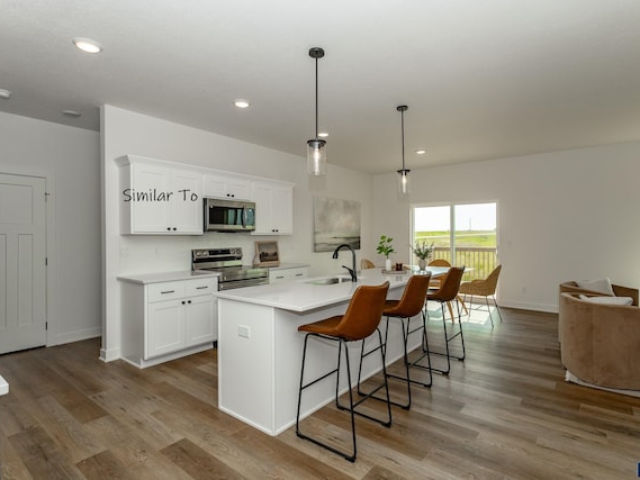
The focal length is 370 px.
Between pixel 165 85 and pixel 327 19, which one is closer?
pixel 327 19

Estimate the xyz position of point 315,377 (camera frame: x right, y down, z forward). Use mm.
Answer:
(-32, 1027, 2749)

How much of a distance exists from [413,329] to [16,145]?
4.87 meters

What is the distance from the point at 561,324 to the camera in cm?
366

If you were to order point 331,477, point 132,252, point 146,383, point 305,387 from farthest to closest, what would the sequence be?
point 132,252
point 146,383
point 305,387
point 331,477

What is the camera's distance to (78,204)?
465 cm

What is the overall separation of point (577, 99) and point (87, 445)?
506 centimetres

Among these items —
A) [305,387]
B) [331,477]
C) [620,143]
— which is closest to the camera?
[331,477]

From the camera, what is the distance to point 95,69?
3.06 m

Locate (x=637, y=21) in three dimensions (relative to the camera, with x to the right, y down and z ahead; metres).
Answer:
(2.07, -1.42, 2.35)

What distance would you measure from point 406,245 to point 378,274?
3891 millimetres

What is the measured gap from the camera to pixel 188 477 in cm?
203

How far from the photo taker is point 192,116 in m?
4.23

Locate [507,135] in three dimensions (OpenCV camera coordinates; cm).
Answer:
(256, -142, 495)

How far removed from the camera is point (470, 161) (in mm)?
6667

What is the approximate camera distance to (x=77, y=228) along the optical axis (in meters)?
4.64

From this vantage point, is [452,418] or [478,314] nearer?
[452,418]

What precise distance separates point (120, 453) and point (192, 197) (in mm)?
2825

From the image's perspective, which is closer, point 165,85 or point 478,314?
point 165,85

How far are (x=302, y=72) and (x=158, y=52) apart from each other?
3.65 ft

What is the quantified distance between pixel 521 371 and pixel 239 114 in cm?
397

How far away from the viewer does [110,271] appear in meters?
3.93

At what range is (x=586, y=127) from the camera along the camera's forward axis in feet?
15.1
